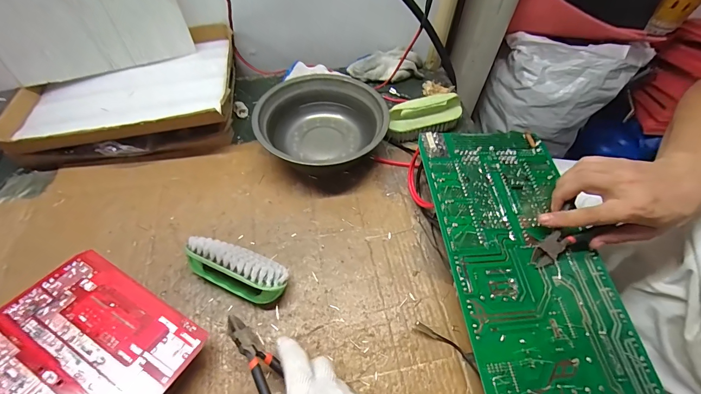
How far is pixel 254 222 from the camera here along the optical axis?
17.65 inches

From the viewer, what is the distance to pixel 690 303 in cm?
39.5

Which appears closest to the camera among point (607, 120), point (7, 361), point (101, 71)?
point (7, 361)

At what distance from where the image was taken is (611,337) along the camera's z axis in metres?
0.342

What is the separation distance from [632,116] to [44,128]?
1475 millimetres

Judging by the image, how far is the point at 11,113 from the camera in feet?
1.493

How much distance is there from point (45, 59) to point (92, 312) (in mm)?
358

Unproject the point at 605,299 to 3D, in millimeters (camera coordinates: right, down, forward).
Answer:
(277, 112, 364)

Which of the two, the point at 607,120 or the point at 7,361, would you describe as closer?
the point at 7,361

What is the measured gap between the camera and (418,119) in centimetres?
51.9

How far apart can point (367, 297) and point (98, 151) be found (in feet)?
1.353

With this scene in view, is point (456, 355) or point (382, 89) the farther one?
point (382, 89)

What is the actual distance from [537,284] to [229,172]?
42.0cm

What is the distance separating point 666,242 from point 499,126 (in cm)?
57.6

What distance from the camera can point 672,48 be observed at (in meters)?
0.977

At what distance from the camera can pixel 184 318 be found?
1.125 ft

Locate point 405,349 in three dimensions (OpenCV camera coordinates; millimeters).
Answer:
(59, 164, 360)

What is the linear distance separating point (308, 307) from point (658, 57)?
1.323 meters

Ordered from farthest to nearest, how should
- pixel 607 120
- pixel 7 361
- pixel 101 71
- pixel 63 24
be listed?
pixel 607 120 > pixel 101 71 > pixel 63 24 > pixel 7 361

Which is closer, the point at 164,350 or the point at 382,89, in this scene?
the point at 164,350

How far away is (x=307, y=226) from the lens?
1.449 feet

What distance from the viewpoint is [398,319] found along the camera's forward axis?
377 mm

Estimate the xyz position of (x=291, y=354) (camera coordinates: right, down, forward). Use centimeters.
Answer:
(-5.4, 14.4, 30.7)
